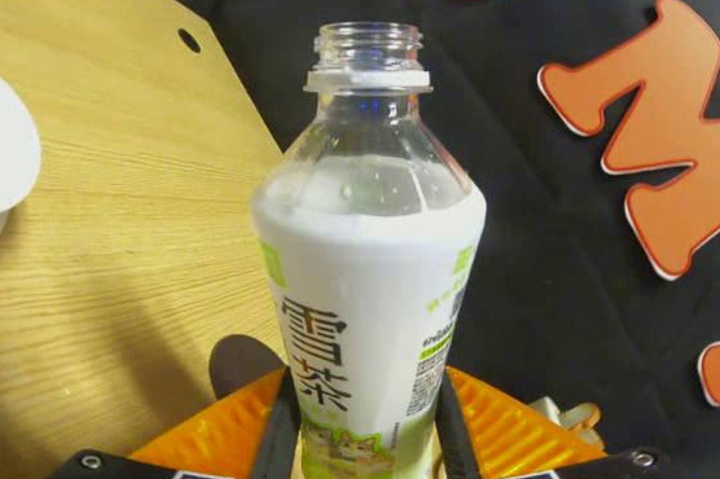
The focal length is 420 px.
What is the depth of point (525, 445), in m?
0.087
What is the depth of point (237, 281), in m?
0.330
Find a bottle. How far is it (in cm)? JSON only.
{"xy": [368, 205], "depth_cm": 8.2}
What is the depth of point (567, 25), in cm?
49.7
